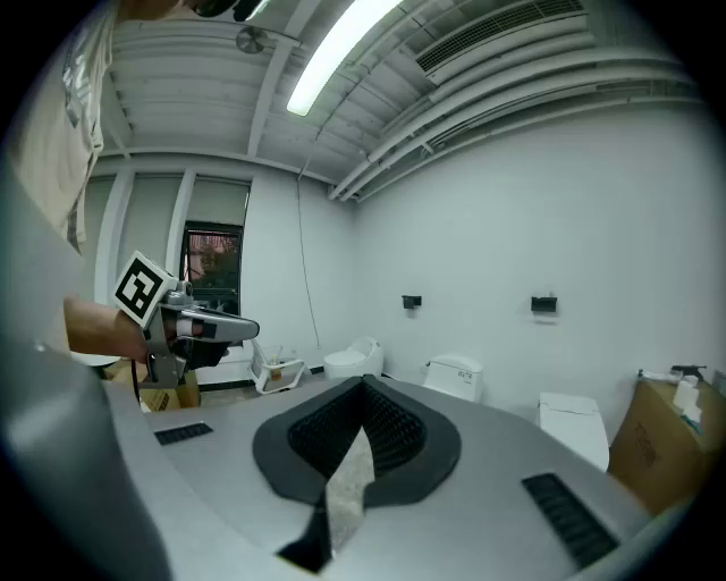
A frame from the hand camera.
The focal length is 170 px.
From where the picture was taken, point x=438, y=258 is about 1.52 m away.
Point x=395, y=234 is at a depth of 1.93 m.
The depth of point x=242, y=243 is 1.70 m.
